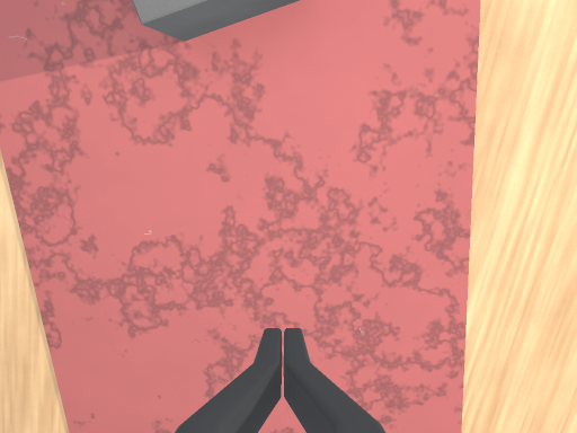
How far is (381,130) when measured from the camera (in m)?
0.227

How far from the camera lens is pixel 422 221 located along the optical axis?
0.239m

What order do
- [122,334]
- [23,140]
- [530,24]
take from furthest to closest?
[122,334] > [23,140] > [530,24]

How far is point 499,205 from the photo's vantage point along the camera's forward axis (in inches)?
9.37

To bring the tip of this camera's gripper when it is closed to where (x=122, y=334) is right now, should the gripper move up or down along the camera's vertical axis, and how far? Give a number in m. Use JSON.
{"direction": "down", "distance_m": 0.030}

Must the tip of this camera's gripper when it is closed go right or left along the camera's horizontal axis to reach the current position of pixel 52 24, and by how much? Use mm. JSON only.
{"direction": "left", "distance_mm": 113}

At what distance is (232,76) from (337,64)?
5.2 centimetres

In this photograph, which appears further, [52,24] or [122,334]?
[122,334]

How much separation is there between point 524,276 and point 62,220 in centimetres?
25.7

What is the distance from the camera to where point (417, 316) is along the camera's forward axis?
255 millimetres

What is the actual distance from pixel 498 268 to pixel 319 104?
13.4cm

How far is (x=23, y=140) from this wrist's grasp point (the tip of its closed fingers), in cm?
18.6

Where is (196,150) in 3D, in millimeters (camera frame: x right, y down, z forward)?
(-48, -34, 232)

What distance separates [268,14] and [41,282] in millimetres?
193

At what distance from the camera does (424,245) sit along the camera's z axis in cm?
24.3

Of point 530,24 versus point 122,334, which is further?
point 122,334

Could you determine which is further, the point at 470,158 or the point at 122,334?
the point at 122,334

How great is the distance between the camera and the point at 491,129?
0.227m

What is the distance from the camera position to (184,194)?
239 millimetres

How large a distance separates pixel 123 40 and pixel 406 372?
0.238m

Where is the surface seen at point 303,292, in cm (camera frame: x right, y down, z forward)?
(0.9, 4.3, 25.3)

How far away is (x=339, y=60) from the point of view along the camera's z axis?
0.716ft

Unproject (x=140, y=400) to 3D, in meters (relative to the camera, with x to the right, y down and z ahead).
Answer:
(-0.091, 0.114, 0.276)

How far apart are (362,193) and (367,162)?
0.053 feet

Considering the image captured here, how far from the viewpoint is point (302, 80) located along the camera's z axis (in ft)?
0.726

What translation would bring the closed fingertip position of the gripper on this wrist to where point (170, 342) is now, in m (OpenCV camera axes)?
(-0.068, 0.035, 0.128)

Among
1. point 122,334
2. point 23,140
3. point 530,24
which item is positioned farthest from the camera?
point 122,334
